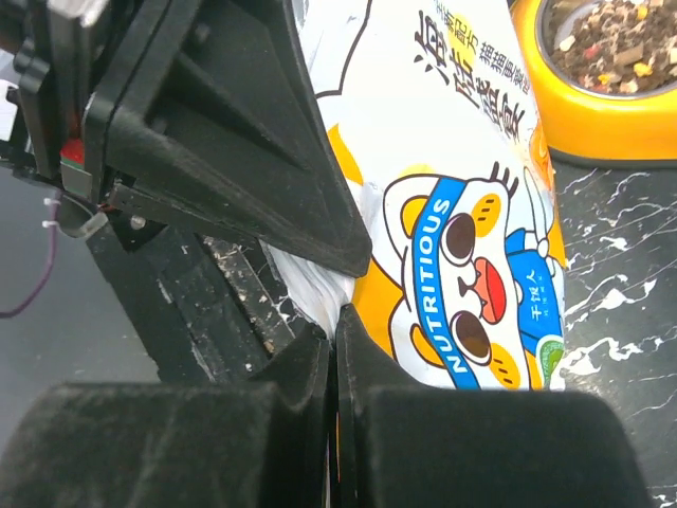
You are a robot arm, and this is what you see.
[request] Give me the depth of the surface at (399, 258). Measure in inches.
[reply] 6.2 inches
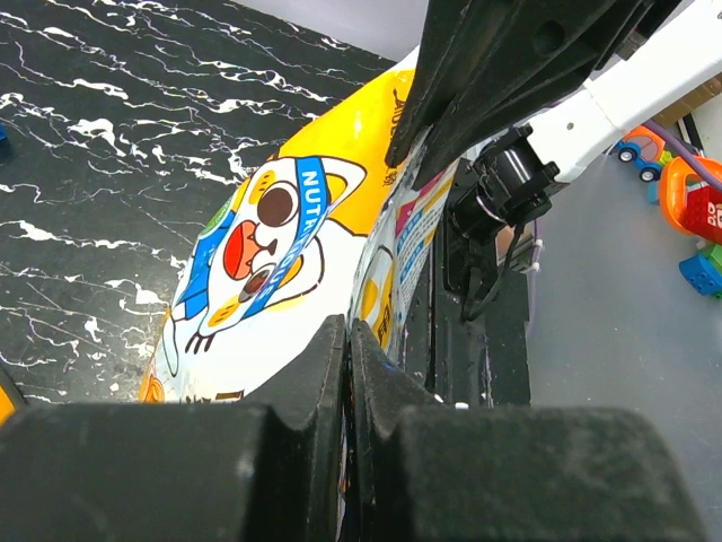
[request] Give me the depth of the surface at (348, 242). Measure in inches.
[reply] 7.7 inches
